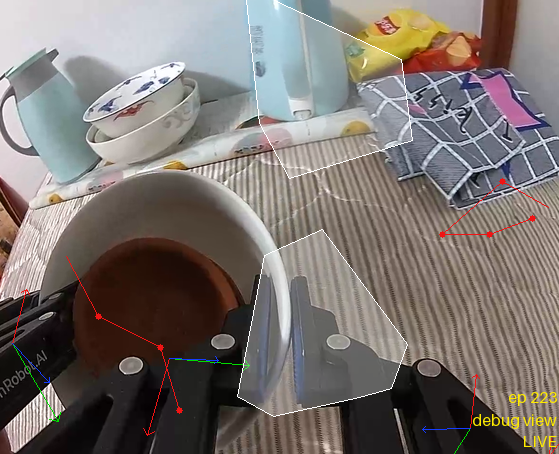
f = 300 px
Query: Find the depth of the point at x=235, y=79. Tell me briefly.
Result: 48.1 cm, roughly.
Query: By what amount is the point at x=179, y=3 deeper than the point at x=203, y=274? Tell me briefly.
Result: 23.9 cm.
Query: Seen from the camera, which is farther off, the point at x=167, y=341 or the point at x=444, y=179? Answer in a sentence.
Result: The point at x=444, y=179 is further.
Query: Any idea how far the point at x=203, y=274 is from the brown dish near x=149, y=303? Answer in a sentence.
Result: That's roughly 3.0 cm.
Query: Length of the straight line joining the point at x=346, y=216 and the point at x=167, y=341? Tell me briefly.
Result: Just about 22.6 cm.
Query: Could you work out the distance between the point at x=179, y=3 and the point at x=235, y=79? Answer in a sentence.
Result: The distance is about 17.8 cm.
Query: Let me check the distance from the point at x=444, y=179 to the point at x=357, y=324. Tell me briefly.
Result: Best guess: 15.6 cm.
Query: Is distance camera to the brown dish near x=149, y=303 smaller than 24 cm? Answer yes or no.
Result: Yes.
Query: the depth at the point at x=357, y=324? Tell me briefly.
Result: 23.2 cm.
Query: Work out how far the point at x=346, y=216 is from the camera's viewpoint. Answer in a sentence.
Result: Its depth is about 29.7 cm.
